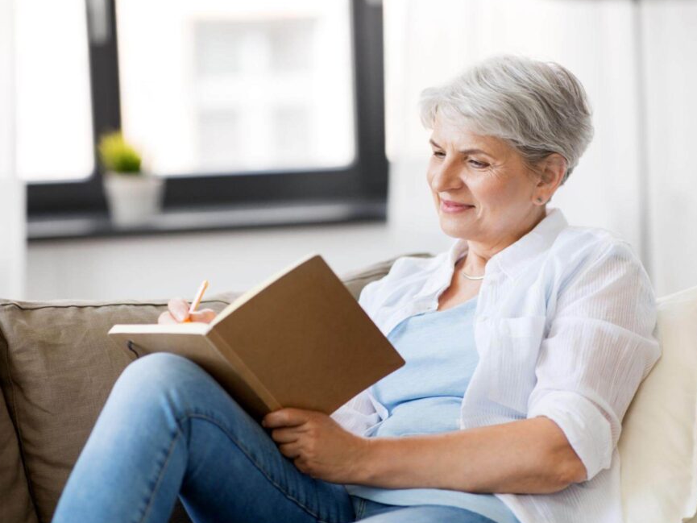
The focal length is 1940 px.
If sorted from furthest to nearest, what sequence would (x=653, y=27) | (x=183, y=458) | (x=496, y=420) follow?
(x=653, y=27), (x=496, y=420), (x=183, y=458)

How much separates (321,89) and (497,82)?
2.67 metres

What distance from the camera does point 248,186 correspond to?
220 inches

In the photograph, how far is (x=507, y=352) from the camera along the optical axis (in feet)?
9.25

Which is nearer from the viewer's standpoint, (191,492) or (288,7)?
(191,492)

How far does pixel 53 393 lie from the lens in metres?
3.20

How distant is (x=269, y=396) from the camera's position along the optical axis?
2.60 meters

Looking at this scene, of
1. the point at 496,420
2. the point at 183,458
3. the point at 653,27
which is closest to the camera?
the point at 183,458

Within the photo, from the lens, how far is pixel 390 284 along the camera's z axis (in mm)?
3486

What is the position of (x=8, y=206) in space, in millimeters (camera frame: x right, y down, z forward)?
(-801, -129, 4578)

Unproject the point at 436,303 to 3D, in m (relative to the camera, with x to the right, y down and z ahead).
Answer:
(0.15, 0.07, 3.25)

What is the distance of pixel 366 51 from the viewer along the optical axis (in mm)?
5567

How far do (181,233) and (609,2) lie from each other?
1.26 m

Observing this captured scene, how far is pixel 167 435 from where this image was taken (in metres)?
2.35

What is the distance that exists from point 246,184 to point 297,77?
1.14 ft

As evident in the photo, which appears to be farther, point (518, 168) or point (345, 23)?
point (345, 23)

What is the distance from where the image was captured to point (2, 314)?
3.29 metres

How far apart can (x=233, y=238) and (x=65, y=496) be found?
2.96 metres

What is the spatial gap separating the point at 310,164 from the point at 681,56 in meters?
1.22

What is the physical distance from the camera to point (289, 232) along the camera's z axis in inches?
208

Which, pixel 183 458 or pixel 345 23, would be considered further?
pixel 345 23

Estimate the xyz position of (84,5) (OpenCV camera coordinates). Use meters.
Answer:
(-0.72, -0.70, 5.28)

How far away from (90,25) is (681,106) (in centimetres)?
161
